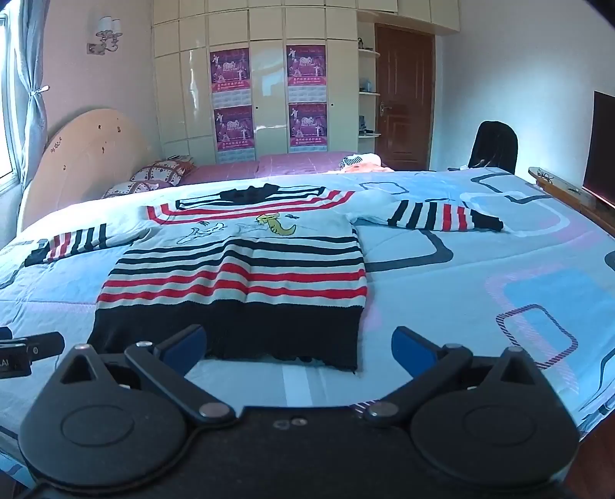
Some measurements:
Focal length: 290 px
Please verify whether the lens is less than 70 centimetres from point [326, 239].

Yes.

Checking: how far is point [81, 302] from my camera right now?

36.2 centimetres.

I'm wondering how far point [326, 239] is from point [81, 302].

43.1 centimetres.

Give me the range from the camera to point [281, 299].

36.0 centimetres.

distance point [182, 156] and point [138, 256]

254.1 centimetres.

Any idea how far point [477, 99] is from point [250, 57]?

241.5 centimetres.

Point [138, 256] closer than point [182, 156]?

Yes.

